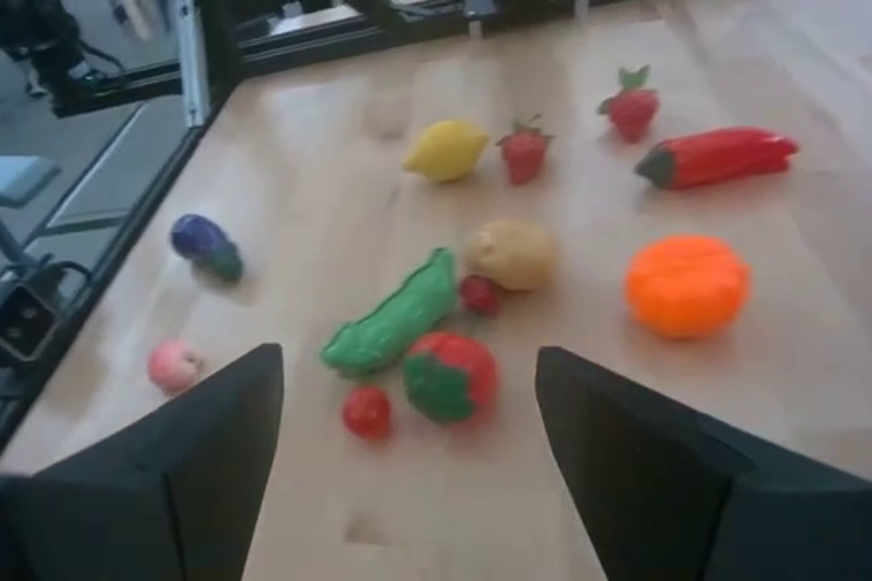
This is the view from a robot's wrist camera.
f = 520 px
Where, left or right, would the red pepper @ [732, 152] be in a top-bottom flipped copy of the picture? right
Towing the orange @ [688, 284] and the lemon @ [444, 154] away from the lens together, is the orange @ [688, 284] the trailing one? yes
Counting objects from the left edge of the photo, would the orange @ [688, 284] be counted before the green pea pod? no
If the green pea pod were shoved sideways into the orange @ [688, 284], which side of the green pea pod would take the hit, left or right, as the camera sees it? right
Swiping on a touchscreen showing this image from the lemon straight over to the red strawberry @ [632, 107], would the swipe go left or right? right
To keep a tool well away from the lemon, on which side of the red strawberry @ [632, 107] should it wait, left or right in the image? right
